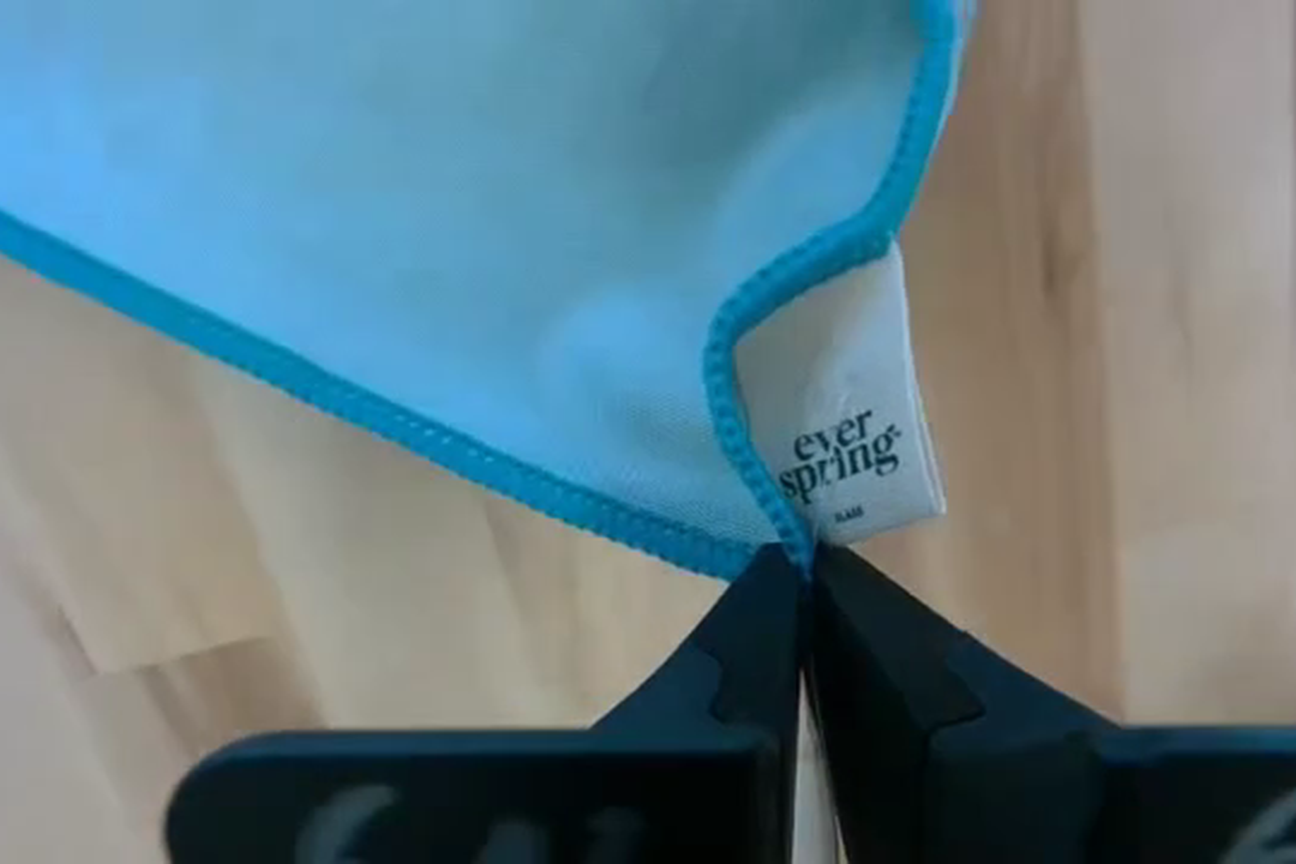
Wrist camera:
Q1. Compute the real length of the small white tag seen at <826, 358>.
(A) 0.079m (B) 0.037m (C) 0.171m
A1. (B) 0.037m

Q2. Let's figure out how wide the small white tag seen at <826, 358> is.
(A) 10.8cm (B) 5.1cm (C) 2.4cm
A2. (C) 2.4cm

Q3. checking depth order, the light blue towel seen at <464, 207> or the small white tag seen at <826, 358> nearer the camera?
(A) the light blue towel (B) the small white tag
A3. (B) the small white tag

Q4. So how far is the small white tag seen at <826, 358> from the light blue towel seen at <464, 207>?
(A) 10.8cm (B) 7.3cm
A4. (B) 7.3cm

